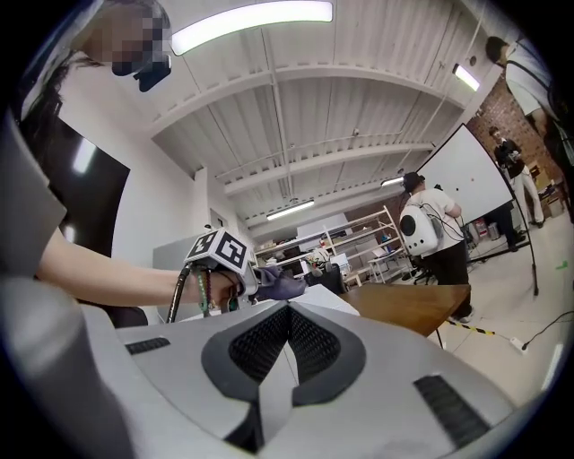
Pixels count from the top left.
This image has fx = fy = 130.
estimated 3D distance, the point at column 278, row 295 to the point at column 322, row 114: 2.33m
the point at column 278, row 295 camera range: 0.30m
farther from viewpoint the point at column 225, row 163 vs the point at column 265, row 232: the point at column 265, row 232
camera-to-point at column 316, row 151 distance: 2.28m
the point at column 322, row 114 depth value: 1.60m
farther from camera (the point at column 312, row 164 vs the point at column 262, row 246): the point at column 262, row 246
